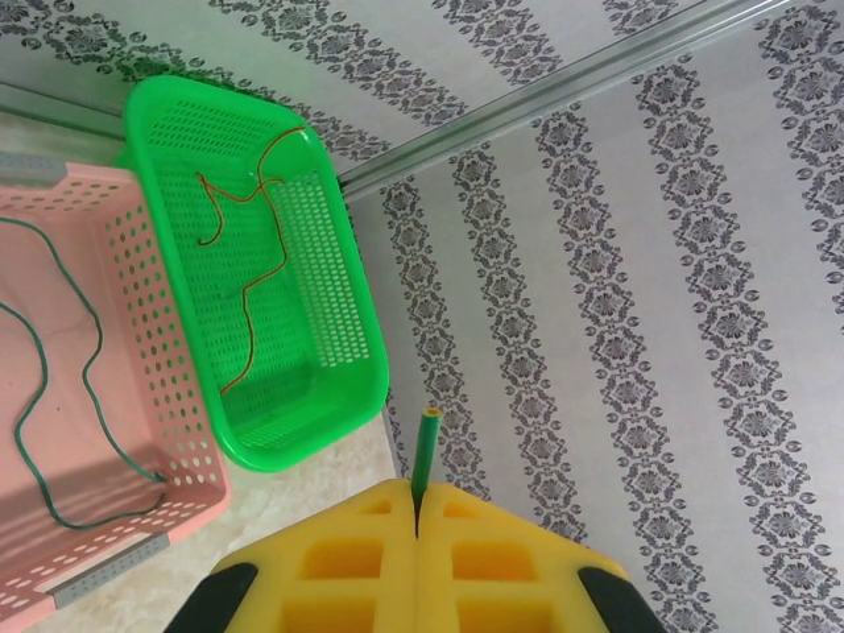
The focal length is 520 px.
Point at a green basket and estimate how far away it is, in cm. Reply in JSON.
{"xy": [314, 383], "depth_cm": 66.3}
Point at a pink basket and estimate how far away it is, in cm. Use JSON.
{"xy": [92, 214], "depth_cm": 45.8}
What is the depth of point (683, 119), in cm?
63.0
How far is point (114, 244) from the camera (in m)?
0.463
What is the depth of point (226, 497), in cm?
43.4
